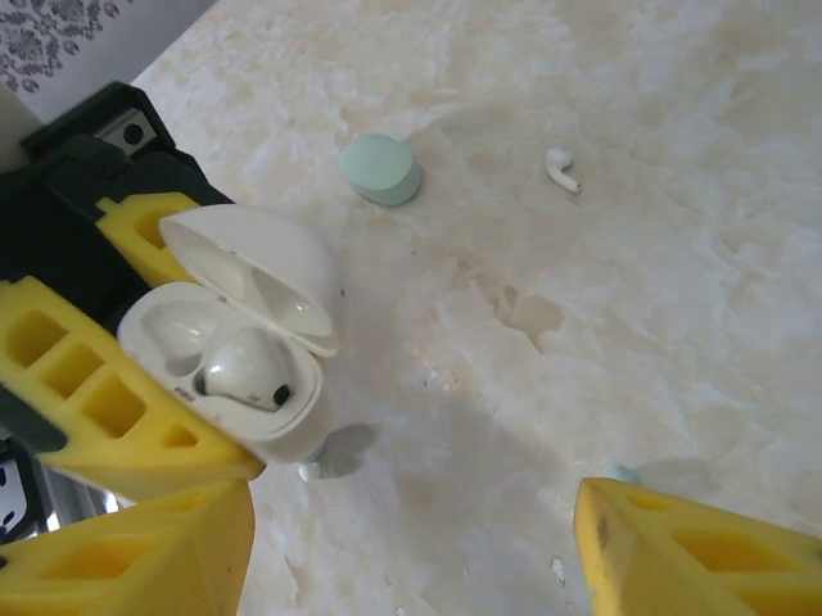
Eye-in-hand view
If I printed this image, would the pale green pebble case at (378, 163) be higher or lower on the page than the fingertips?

higher

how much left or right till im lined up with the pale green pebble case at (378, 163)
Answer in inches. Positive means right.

-0.8

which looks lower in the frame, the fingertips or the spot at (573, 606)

the spot at (573, 606)

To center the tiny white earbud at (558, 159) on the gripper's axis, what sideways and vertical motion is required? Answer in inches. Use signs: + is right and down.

+3.6, -0.9

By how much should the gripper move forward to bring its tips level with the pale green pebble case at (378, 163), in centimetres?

27.8

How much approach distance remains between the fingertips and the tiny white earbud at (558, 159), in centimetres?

25.1

